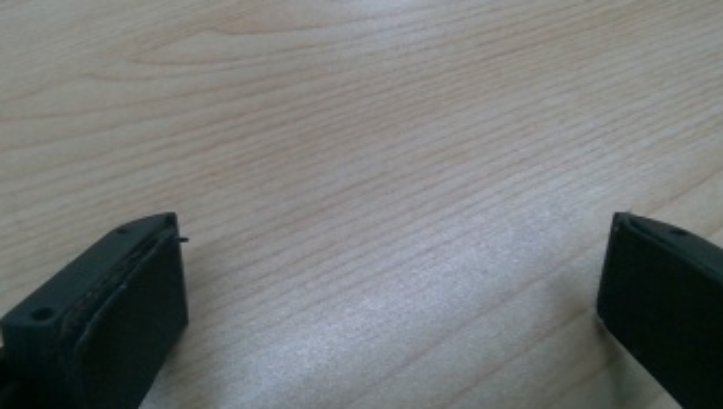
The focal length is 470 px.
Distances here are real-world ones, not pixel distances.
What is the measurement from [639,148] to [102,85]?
0.139 m

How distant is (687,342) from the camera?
0.072 meters

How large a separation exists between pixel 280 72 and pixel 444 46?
0.046m

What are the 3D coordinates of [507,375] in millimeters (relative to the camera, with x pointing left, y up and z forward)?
(-29, -34, 95)

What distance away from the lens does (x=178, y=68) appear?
126 millimetres

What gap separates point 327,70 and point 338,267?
0.056 meters

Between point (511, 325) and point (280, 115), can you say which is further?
point (280, 115)

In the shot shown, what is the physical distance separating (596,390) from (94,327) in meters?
0.091

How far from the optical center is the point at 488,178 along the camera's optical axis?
114 millimetres

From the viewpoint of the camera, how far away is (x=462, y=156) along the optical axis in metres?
0.117

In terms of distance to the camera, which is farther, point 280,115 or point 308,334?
point 280,115

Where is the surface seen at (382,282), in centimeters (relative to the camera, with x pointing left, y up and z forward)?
(-0.4, -1.7, 10.2)

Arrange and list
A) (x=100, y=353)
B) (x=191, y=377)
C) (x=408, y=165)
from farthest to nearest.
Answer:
(x=408, y=165) > (x=191, y=377) > (x=100, y=353)

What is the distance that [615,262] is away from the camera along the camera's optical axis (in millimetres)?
85

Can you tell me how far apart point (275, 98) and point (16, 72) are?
7.2 centimetres

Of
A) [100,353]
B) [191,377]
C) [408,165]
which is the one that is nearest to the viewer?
[100,353]

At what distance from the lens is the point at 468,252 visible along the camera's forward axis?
0.347 feet

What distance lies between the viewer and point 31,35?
12.9cm

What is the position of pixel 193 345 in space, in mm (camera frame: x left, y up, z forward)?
(34, -29, 94)

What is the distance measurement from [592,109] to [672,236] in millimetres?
58

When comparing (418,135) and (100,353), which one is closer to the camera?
(100,353)

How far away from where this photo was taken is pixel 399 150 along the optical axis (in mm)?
117

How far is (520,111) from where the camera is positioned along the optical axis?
0.123 metres
